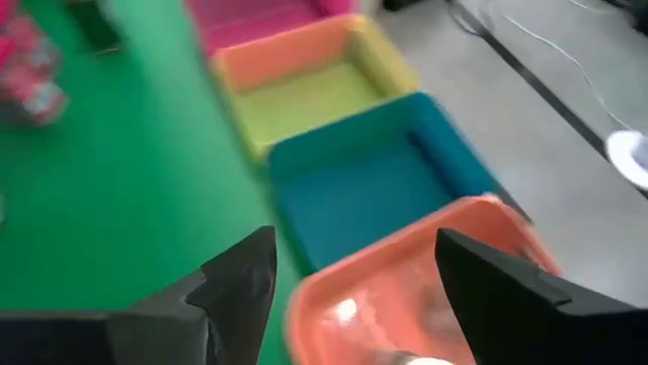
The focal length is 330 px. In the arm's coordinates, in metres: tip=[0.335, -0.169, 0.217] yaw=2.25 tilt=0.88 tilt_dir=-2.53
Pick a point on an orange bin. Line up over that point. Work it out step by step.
Orange bin: at (370, 308)
Going straight down, the gripper lands at: (322, 321)
Offset right in the image ≈ 0.044 m
Offset up in the image ≈ 0.011 m
Image right, in the arm's axes = (cos(yaw), sin(yaw)) = (cos(2.25), sin(2.25)) = (-0.628, 0.778)
Image up, in the arm's axes = (-sin(yaw), cos(yaw)) = (-0.778, -0.628)
Move = offset right × image right + offset up × image up = 0.044 × (-0.628, 0.778) + 0.011 × (-0.778, -0.628) = (-0.036, 0.027) m
New position = tip + move = (0.335, -0.169) + (-0.036, 0.027) = (0.299, -0.142) m
Length of the move = √((-0.036)² + 0.027²) = 0.045 m
Lined up to begin with (within 0.02 m)? 0.045 ≥ 0.02, so no
